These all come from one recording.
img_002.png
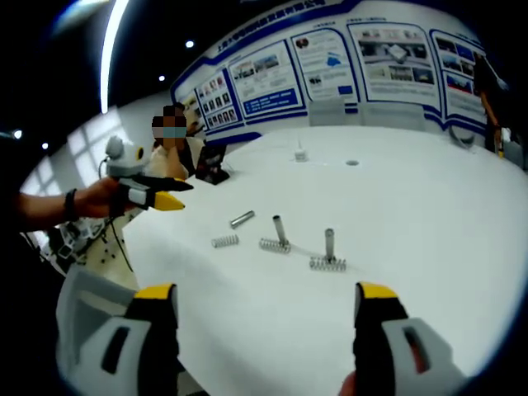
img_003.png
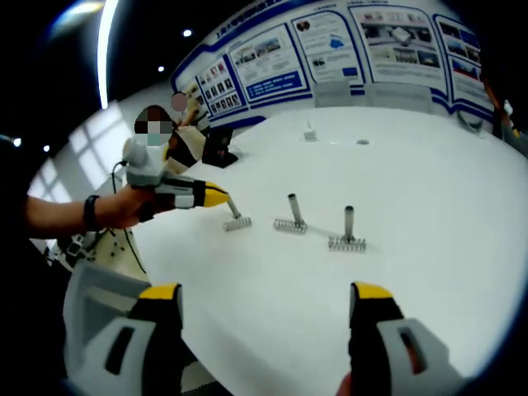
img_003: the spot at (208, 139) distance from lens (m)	0.666
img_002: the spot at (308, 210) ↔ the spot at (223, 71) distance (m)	3.145
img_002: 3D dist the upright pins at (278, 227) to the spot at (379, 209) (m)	0.200
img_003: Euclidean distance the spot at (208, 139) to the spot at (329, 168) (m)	0.521
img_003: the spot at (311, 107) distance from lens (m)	2.051
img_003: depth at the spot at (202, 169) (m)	0.648
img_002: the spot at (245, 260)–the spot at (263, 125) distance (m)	2.739
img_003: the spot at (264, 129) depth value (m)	0.859
